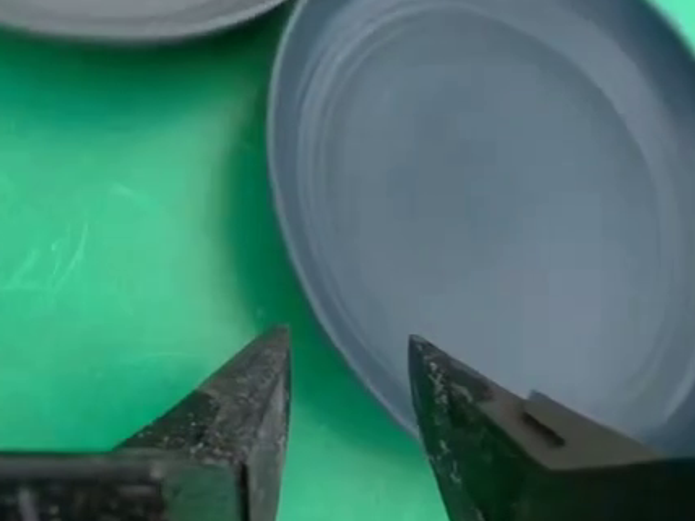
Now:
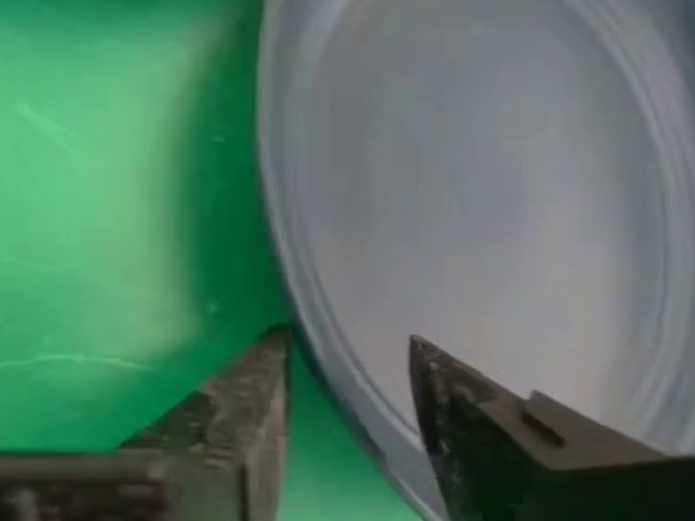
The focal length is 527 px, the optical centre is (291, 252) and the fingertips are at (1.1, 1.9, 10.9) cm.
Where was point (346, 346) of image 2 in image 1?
[370, 344]
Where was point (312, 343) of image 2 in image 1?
[334, 342]
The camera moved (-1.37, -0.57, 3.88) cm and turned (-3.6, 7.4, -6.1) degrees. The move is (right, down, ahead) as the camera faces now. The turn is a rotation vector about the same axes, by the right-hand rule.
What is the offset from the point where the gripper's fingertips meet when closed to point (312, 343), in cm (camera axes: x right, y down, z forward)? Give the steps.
Match in image 1: (334, 342)
Lens distortion: small
Corrected for the turn = (334, 342) rotated by (3.6, -7.4, 6.1) degrees = (258, 309)
Disparity in x = 258 − 312 = -54 px
Pixels from centre = 258 − 291 = -33 px
Depth = (focal length × move right − pixels from centre × move ahead) / disparity = (527 × (-1.37) − (-33) × 3.88) / (-54) = (-721.99 − (-128.04)) / (-54) = -593.95 / (-54) = 11.0 cm
Right of the camera = (x − centre x) × depth / focal length = (312 − 291) × 11.0 / 527 = 0.4 cm
Down from the camera = (y − centre y) × depth / focal length = (343 − 252) × 11.0 / 527 = 1.9 cm
From the fingertips = (right, down, depth) − fingertips = (0.4, 1.9, 11.0) − (1.1, 1.9, 10.9) = (-0.7, 0.0, 0.1) cm
Between the fingers? yes
